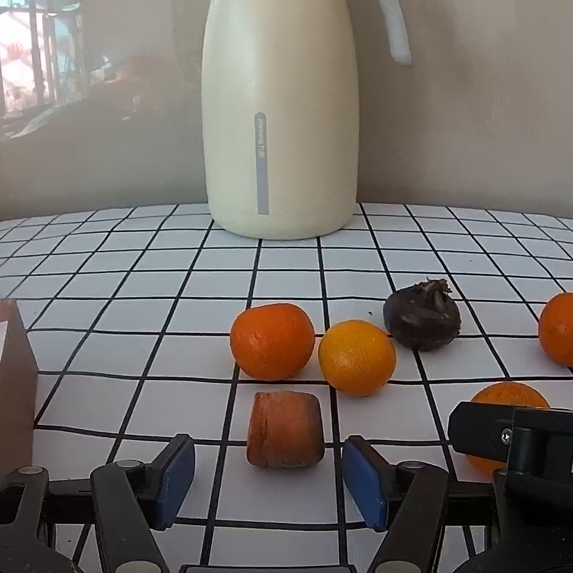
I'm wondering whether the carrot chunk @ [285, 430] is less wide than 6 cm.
yep

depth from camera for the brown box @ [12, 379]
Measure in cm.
17 cm

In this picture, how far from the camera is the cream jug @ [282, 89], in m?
0.29 m

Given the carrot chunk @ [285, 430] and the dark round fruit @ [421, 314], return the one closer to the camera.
the carrot chunk

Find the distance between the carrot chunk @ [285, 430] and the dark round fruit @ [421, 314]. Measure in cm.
11 cm

